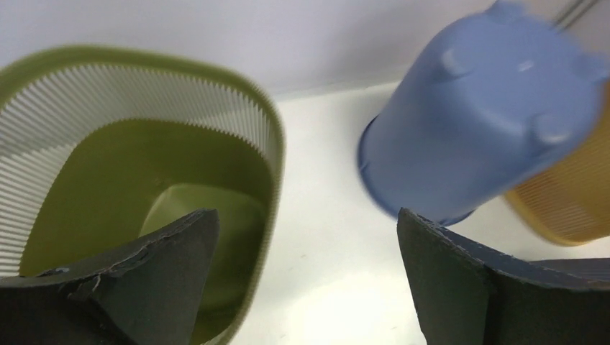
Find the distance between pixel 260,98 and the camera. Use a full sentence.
The range from the camera to pixel 260,98 is 275 millimetres.

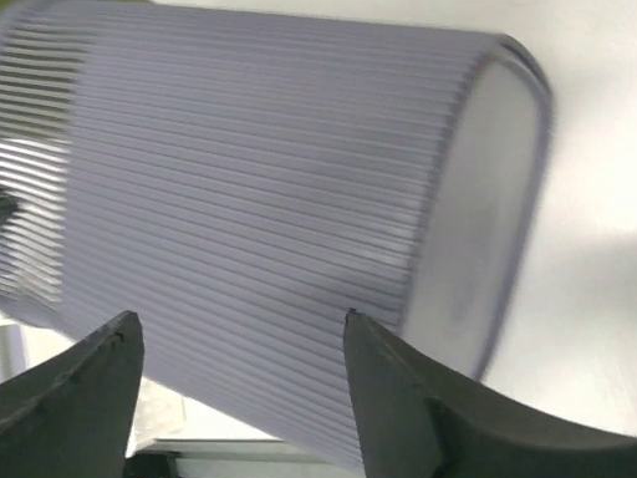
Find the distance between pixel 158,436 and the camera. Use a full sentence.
The range from the camera to pixel 158,436 is 598 millimetres.

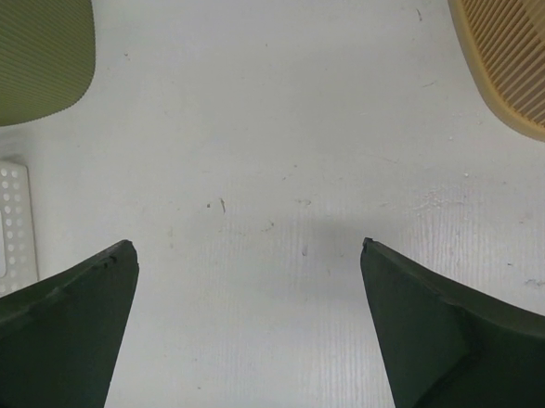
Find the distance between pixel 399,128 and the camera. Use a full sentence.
The range from the camera to pixel 399,128 is 395 millimetres.

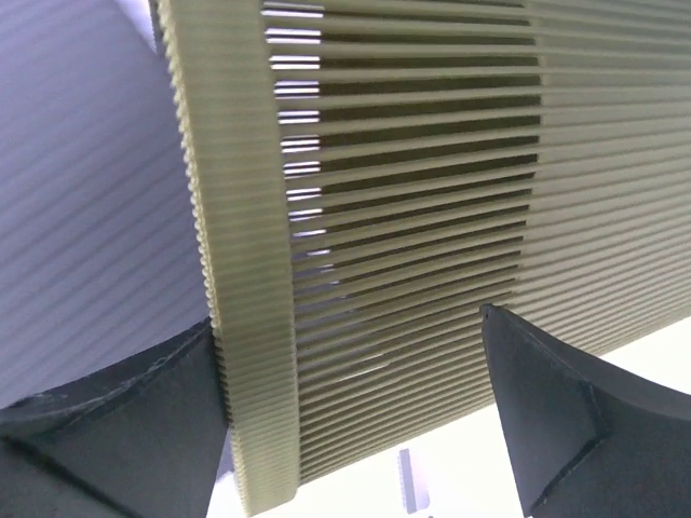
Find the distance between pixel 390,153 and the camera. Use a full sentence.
The range from the camera to pixel 390,153 is 125 millimetres.

